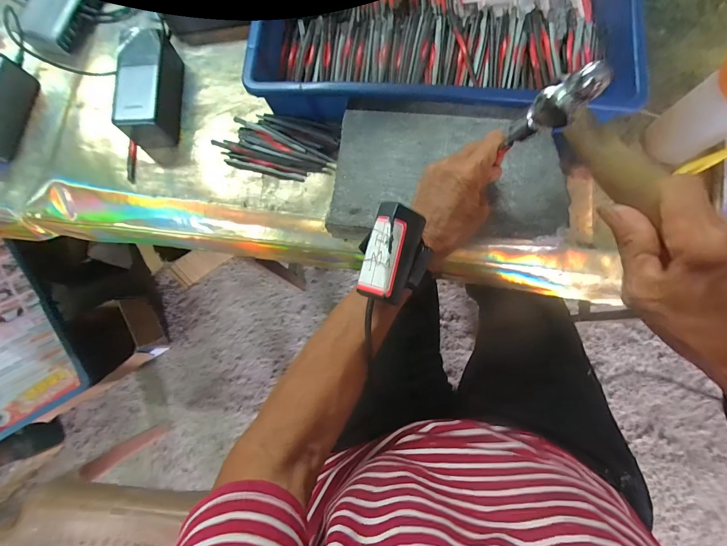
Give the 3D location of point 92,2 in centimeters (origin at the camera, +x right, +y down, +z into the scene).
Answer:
(-37.5, -37.5, 47.3)

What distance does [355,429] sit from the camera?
386mm

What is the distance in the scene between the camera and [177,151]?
436 millimetres

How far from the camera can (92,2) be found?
18.60 inches

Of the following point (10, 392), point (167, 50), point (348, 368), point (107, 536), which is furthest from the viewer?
point (10, 392)

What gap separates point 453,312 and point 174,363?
2.493 ft

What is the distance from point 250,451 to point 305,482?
4.4 cm

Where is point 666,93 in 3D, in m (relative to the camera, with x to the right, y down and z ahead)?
(0.380, -0.225, 0.428)

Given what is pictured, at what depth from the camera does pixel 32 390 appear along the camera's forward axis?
726 millimetres

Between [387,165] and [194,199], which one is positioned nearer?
[387,165]

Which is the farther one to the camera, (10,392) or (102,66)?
(10,392)

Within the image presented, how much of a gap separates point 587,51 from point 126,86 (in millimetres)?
527

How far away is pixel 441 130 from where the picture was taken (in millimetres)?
369

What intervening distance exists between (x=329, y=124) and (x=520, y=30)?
24.3 centimetres

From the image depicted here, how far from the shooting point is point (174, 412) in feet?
2.894

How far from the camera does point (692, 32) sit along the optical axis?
440mm

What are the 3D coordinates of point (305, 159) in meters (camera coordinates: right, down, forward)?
(-0.070, -0.138, 0.415)

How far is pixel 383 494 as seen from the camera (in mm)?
245

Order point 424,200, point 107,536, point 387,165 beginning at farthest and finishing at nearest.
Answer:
point 107,536 → point 387,165 → point 424,200

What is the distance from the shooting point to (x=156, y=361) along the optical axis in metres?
0.894

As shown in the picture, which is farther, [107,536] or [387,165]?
[107,536]

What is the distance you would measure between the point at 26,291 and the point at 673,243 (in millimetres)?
1096

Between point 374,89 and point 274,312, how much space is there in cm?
68.1
